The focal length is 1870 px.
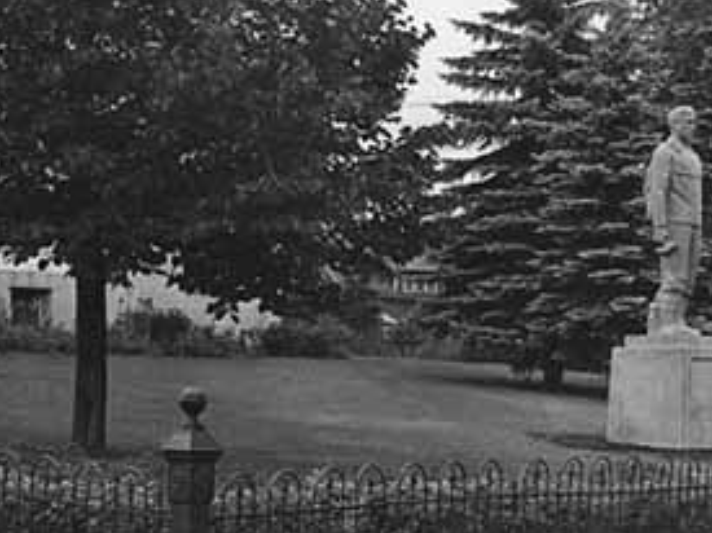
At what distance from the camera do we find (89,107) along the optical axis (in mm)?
16687

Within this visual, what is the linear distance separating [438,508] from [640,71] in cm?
2356

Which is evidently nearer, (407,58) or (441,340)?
(407,58)

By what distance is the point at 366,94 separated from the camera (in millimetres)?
17429

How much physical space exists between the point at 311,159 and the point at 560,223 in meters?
16.5

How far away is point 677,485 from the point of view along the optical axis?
530 inches

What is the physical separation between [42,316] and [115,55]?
17.1 m

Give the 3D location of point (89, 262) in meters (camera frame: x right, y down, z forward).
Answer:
(-2.44, -0.04, 17.36)

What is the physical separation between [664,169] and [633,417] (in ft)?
9.88

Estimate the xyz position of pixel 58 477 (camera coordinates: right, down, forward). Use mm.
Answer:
(-1787, 1269, 11410)

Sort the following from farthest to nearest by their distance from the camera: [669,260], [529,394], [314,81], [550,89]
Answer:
[550,89] → [529,394] → [669,260] → [314,81]

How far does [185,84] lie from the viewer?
15699 mm

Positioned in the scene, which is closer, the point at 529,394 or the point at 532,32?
the point at 529,394

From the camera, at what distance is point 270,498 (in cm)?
1070

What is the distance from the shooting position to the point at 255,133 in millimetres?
16342

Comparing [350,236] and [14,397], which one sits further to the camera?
[14,397]

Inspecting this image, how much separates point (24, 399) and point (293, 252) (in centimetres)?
682

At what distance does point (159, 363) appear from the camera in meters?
28.9

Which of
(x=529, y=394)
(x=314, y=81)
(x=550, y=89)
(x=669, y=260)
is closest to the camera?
(x=314, y=81)

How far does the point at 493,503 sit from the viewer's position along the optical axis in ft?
39.2

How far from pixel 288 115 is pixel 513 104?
18.0 meters

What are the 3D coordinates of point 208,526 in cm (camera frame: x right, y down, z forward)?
(-80, 141, 1022)

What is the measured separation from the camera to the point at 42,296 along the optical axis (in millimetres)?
33329
